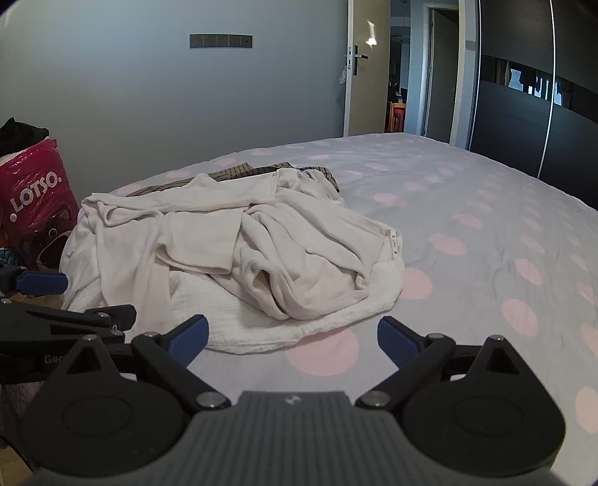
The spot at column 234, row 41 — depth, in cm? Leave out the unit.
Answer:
137.4
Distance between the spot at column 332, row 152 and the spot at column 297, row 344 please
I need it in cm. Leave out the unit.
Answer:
80.0
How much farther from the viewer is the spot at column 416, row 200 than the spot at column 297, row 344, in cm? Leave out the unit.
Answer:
30.6
